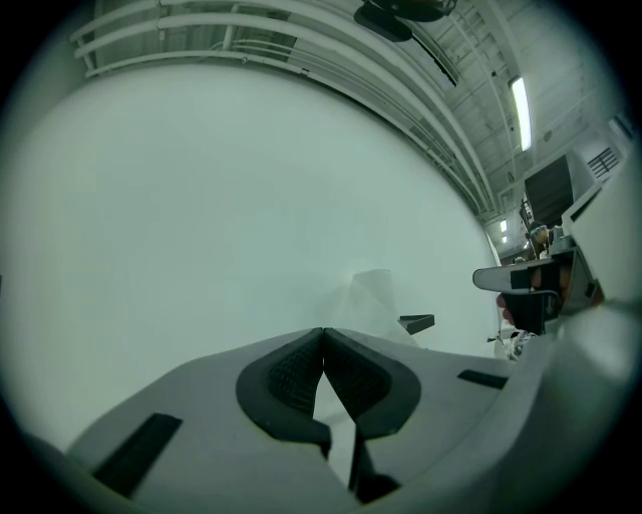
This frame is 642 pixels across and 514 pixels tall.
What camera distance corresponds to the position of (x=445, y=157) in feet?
4.556

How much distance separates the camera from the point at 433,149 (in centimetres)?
131.7

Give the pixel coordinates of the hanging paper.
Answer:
(376,300)

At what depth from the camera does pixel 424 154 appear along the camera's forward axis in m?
1.403

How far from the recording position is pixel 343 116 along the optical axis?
0.729 m

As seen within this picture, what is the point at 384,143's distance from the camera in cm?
84.5

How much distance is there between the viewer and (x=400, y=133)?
123.2 cm

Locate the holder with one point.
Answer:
(418,322)
